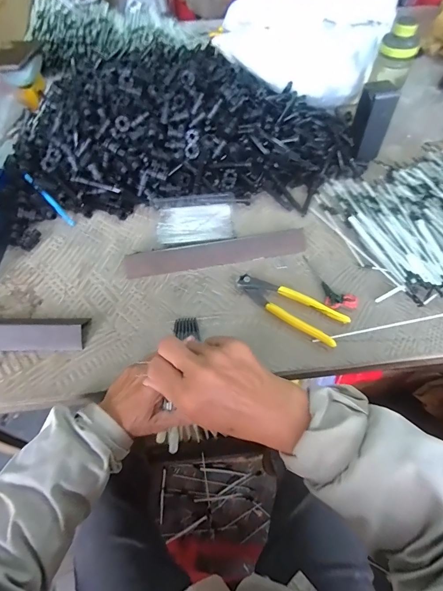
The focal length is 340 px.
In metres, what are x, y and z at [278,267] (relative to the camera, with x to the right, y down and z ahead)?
(0.089, -0.043, 0.535)

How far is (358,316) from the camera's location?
1.569 feet

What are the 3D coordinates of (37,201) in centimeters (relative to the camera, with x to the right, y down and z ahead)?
(-32.6, -16.6, 61.1)

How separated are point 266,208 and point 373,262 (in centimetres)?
20.8

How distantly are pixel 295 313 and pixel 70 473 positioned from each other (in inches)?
12.97

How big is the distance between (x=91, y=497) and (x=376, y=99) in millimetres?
736

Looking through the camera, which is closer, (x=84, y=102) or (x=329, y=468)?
(x=329, y=468)

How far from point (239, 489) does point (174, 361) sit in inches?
38.10

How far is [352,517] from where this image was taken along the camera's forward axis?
0.25m

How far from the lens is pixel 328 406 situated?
0.901ft

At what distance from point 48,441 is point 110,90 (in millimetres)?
579

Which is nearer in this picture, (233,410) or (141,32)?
(233,410)

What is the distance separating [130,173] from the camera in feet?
2.02

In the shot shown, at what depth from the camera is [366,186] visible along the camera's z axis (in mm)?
620

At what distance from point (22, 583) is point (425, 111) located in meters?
1.10

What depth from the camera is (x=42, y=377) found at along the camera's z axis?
1.439 ft

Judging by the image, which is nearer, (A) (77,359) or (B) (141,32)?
(A) (77,359)

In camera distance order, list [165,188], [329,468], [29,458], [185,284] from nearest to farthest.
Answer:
[329,468], [29,458], [185,284], [165,188]

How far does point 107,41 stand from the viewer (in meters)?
0.96

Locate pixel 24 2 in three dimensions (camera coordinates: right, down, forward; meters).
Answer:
(-0.559, -0.829, 0.984)

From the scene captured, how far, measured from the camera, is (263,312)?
1.595ft

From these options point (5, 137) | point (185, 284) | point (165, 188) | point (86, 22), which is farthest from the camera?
point (86, 22)

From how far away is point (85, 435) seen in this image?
35.3 cm
